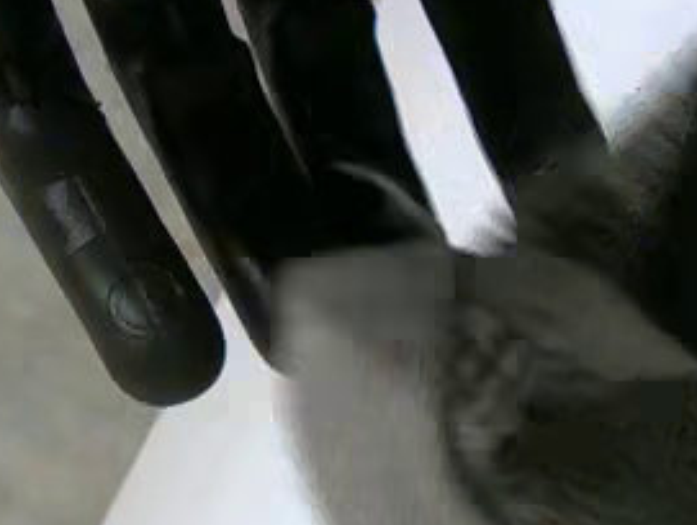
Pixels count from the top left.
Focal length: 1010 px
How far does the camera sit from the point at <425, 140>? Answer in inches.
Roughly 16.9 in.

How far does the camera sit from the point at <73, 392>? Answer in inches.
Roughly 23.1 in.

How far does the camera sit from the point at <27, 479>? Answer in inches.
Roughly 23.0 in.

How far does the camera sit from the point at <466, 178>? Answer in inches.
Roughly 14.7 in.

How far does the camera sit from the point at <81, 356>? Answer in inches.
Roughly 23.0 in.

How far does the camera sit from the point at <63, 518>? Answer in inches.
Roughly 23.4 in.

